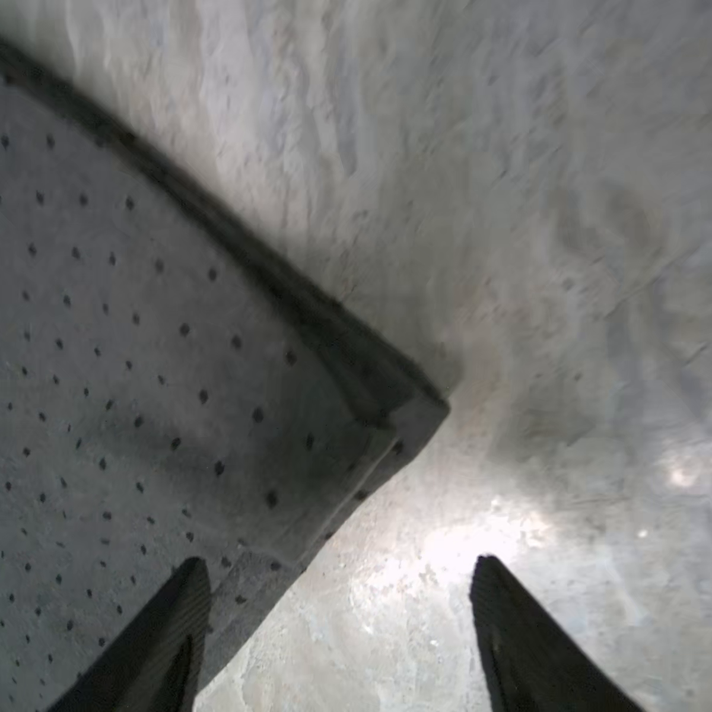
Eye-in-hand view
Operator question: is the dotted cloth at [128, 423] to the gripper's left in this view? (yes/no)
yes
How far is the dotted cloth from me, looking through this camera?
About 16.3 centimeters from the camera.
